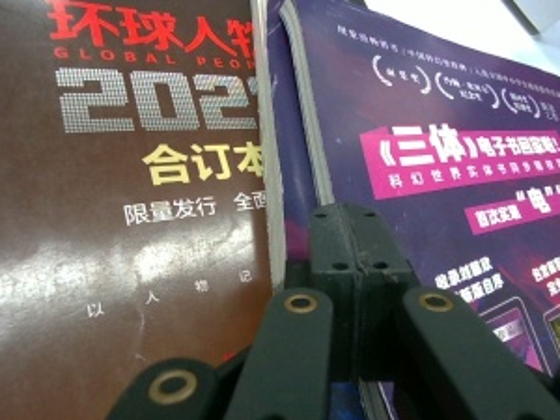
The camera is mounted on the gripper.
- Tell me how far it is between the glossy dark-brown magazine at pixel column 55, row 266 and the point at column 413, row 189. Use centimetres. Digits only.
= 10.1
- Which one is farther, camera-wise: the point at column 542, row 92 or the point at column 413, row 189?
= point at column 542, row 92
- Could you tell me how far apart the point at column 510, row 144 and the point at column 540, row 350 really are in centimetres? Digits only.
= 9.3
